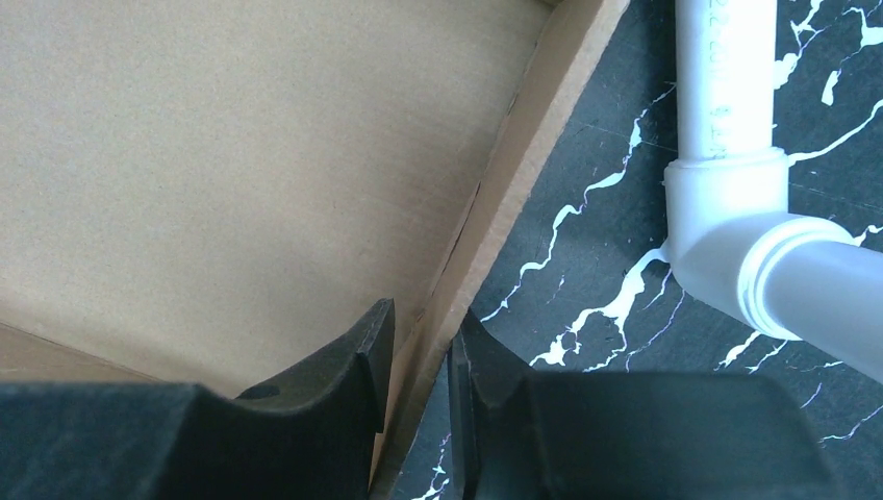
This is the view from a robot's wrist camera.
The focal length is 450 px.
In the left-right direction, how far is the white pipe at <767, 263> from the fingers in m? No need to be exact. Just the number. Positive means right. 0.09
